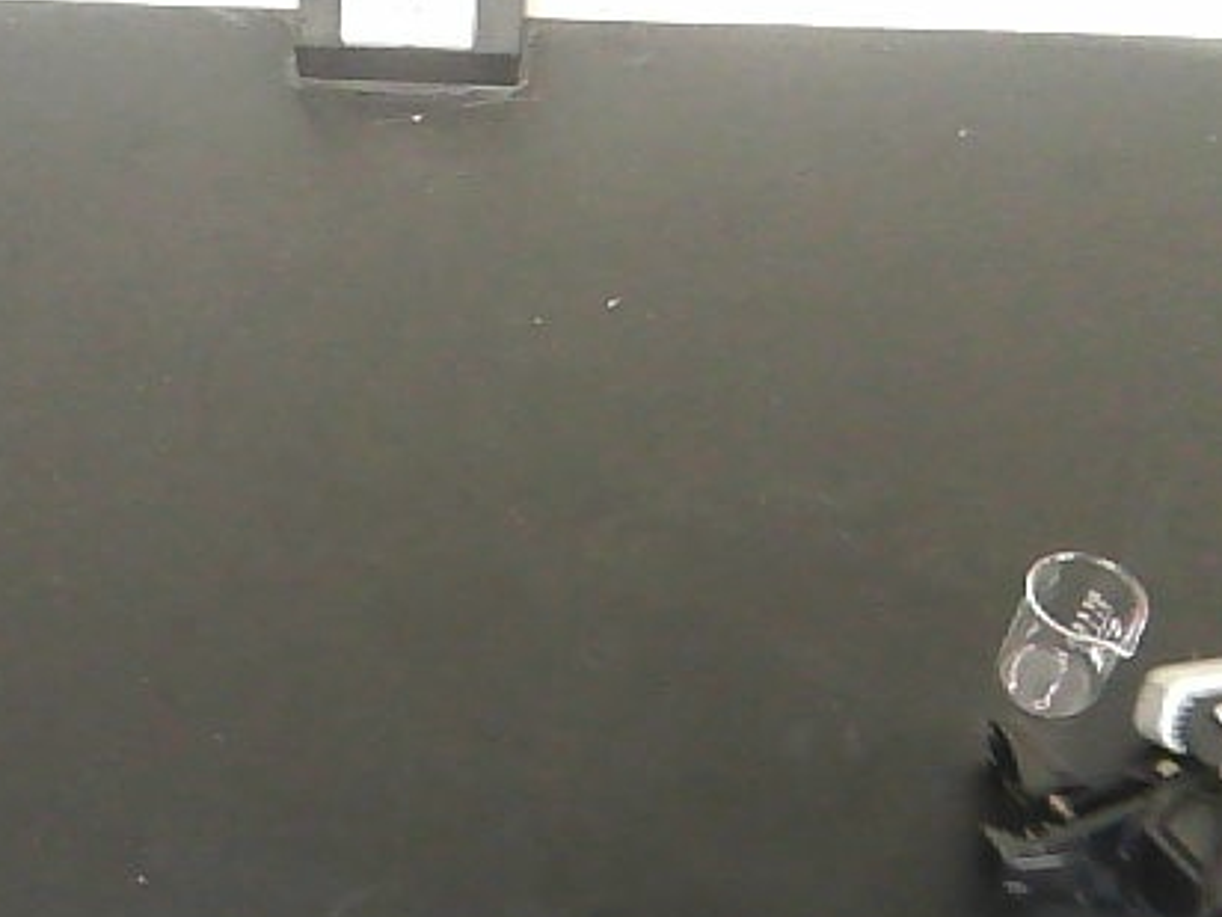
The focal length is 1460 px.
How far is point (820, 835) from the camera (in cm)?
59.7
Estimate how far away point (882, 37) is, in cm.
101.0
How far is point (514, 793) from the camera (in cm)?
61.1
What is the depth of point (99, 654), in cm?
65.2
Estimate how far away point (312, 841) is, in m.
0.591
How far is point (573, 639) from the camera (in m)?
0.661
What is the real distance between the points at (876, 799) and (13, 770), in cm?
36.3
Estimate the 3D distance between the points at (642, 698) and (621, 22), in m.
0.588
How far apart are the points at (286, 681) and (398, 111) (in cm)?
46.2
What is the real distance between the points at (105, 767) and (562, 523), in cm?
24.4
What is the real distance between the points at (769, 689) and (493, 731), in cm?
12.3
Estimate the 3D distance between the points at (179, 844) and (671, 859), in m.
0.199
